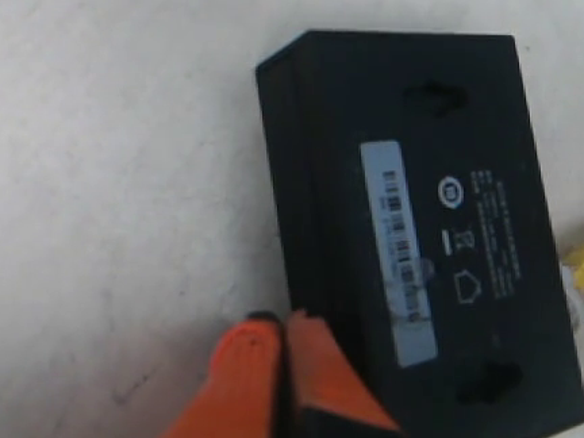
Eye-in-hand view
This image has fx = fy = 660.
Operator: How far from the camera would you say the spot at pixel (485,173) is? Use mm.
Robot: 126 mm.
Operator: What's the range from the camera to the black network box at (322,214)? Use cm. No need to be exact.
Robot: 12 cm.
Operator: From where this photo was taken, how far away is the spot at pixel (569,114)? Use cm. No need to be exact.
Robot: 18 cm.
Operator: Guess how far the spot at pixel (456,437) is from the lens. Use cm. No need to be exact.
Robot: 12 cm.
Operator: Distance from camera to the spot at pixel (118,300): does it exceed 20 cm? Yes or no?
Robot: No.
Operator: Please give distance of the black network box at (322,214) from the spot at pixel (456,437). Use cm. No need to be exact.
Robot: 4 cm.
